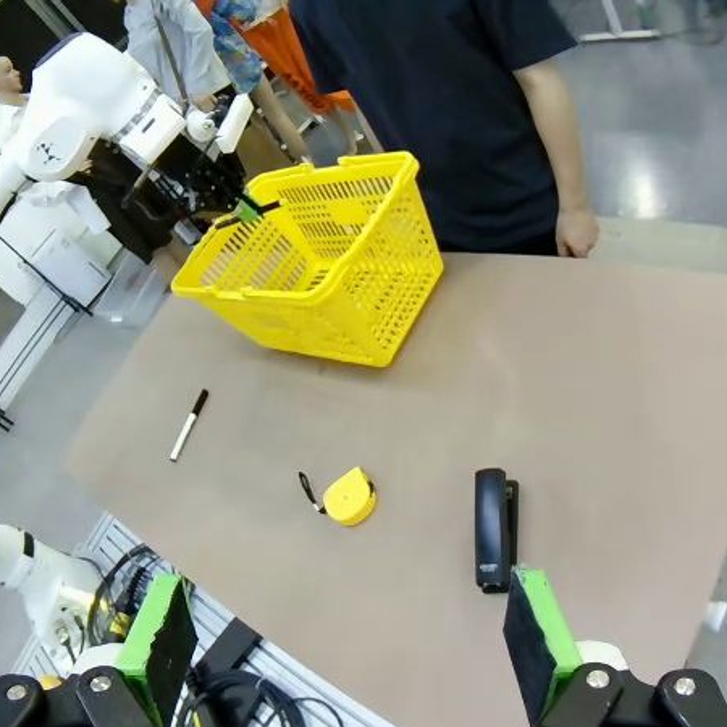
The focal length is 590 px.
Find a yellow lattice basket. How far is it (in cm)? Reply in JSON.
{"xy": [331, 275], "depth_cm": 63.4}
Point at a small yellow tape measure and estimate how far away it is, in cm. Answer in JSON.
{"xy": [349, 500], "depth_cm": 66.8}
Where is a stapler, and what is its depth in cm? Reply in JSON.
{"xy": [496, 493], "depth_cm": 53.8}
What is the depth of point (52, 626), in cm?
95.6
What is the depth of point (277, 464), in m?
0.796
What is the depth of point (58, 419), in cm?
342.8
